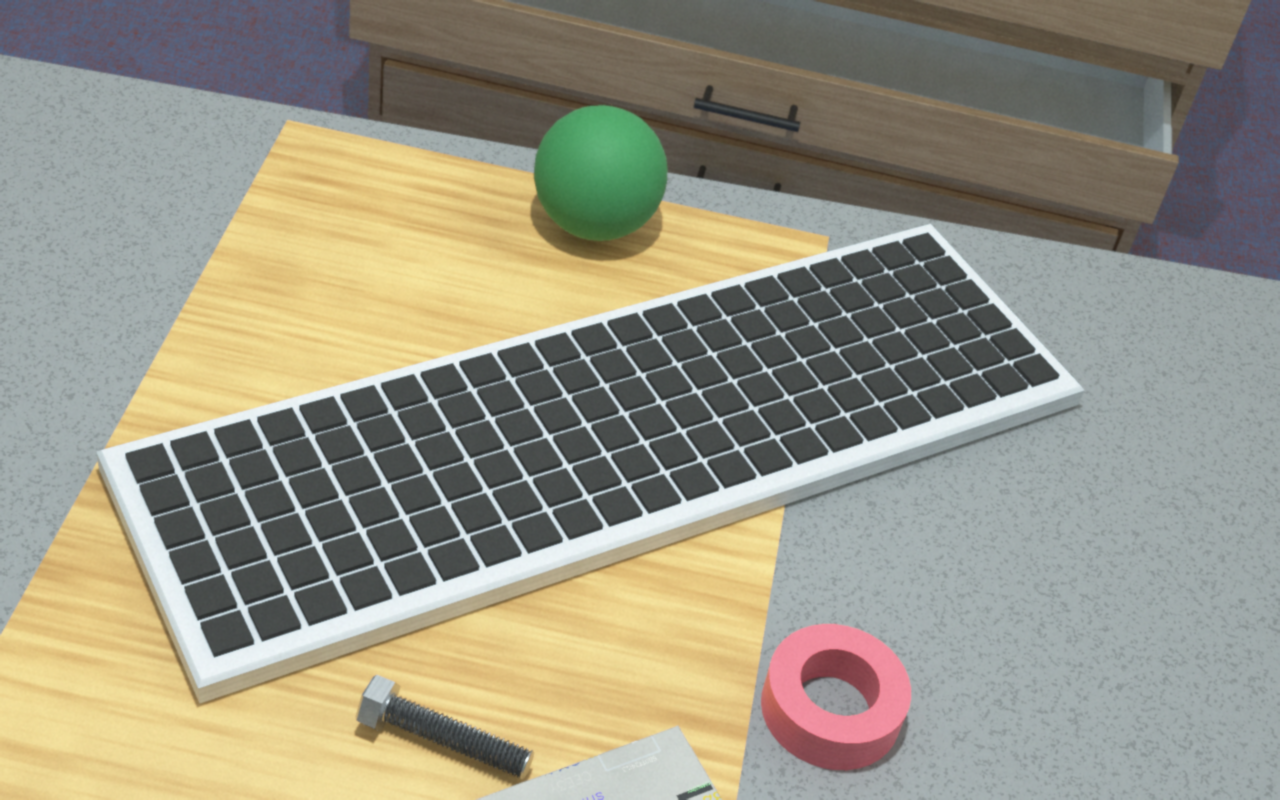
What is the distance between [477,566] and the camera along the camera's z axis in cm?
71.6

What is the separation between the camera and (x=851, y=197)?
1986 millimetres

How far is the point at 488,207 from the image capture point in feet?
2.959

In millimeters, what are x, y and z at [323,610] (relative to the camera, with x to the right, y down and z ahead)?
(-124, 82, 691)

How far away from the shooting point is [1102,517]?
805 mm

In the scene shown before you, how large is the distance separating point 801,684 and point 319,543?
204 mm

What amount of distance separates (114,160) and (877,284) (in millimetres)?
388

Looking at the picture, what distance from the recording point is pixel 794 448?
0.786 m

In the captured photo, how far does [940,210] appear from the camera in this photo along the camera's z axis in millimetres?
1973

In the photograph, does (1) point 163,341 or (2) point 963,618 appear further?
(1) point 163,341

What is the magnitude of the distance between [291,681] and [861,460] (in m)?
0.269

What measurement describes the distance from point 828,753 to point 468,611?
0.509ft

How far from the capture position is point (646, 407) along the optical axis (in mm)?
792

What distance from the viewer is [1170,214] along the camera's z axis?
7.037 ft

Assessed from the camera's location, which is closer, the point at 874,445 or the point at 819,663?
the point at 819,663

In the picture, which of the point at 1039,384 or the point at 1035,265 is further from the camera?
the point at 1035,265

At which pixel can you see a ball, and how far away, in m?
(600,173), 0.846 m

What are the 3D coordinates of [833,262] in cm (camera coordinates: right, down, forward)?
(9.6, -6.8, 87.9)
